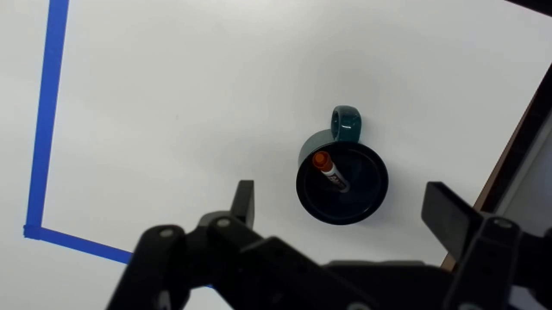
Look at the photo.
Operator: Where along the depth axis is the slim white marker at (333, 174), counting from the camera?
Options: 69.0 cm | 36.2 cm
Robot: 36.2 cm
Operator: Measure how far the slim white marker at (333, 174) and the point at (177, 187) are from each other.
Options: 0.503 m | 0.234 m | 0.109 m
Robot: 0.234 m
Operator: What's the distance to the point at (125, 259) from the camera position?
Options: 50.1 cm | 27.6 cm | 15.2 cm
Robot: 50.1 cm
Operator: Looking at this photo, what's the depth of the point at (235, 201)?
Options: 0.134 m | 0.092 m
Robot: 0.134 m
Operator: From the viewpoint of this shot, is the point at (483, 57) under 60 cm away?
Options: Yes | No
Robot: Yes
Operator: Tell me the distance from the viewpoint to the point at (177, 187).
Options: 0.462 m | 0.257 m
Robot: 0.462 m
